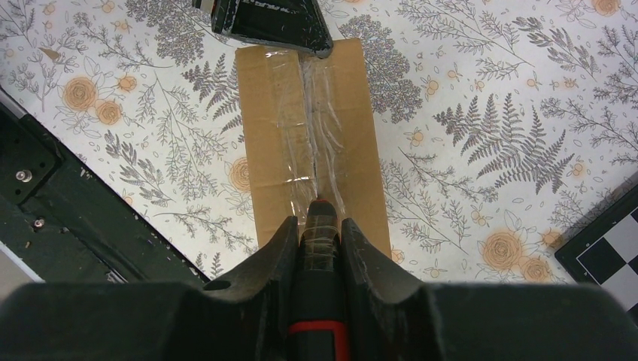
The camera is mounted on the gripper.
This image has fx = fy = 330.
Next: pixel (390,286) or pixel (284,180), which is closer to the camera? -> pixel (390,286)
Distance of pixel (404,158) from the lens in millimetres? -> 358
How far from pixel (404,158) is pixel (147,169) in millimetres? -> 286
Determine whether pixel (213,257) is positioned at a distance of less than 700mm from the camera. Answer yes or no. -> Yes
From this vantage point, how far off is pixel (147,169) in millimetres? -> 363
